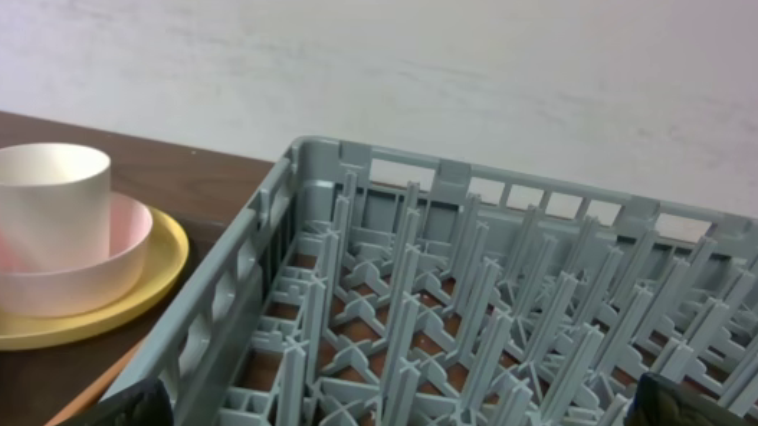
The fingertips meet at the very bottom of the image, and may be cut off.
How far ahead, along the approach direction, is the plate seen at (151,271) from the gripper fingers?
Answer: About 9.9in
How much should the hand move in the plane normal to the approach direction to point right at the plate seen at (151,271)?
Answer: 7.5in to the left, 3.9in down
